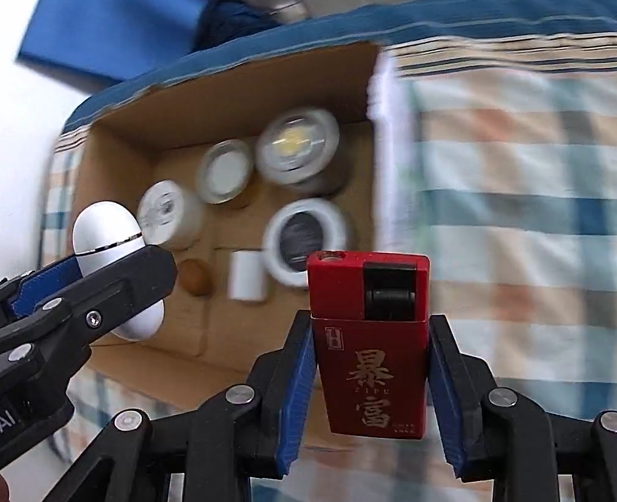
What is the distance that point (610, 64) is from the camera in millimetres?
211

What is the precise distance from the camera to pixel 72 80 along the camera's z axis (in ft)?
2.24

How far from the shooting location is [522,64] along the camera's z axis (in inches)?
10.03

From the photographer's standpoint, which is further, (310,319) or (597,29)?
(597,29)

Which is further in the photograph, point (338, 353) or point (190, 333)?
point (190, 333)

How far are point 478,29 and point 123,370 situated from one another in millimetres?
441

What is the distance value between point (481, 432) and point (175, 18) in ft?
3.22

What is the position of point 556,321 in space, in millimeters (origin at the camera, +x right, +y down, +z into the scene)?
(180, 56, 233)

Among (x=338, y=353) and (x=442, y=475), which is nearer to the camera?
(x=338, y=353)

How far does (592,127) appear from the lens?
0.23m

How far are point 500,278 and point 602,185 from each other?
0.11 meters

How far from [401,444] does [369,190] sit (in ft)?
0.70

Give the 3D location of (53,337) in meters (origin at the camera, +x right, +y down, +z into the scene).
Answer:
(-0.069, 0.023, 0.083)

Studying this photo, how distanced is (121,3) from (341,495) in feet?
3.18

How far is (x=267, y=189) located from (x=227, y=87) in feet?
0.35

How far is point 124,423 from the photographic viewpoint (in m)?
0.07

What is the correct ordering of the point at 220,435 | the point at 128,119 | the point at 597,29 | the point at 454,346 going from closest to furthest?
the point at 220,435, the point at 454,346, the point at 597,29, the point at 128,119

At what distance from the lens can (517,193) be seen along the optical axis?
25.7cm

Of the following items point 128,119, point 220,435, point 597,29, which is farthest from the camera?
point 128,119

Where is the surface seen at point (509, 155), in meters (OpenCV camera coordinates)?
(0.157, -0.074, 0.262)

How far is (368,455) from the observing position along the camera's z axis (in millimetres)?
286

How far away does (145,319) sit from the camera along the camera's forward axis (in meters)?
0.13

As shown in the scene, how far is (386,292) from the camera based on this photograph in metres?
0.10
